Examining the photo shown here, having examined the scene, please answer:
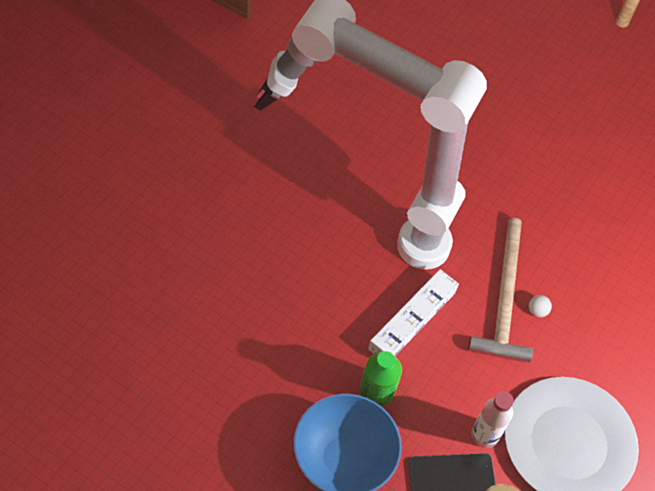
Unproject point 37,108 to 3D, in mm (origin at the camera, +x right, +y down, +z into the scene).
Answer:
(-564, -266, 2211)

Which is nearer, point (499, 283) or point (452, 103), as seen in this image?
point (452, 103)

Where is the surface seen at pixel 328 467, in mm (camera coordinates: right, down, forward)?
(2, 368, 1885)

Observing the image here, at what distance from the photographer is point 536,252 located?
7.016ft

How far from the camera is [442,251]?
2081mm

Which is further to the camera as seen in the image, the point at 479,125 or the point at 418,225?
the point at 479,125

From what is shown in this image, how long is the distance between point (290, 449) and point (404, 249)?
0.431 m

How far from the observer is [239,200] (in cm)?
214.1

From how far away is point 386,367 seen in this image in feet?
6.086

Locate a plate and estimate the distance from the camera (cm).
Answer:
[571, 437], 194.9 cm

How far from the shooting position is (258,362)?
1976mm

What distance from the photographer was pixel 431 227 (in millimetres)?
1984

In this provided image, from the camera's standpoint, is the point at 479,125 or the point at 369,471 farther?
the point at 479,125

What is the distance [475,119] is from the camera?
90.07 inches

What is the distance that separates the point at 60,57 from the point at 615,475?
1323 mm

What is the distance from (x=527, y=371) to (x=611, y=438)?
0.592 ft

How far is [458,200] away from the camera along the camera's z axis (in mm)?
1982

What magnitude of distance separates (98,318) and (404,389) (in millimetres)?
548
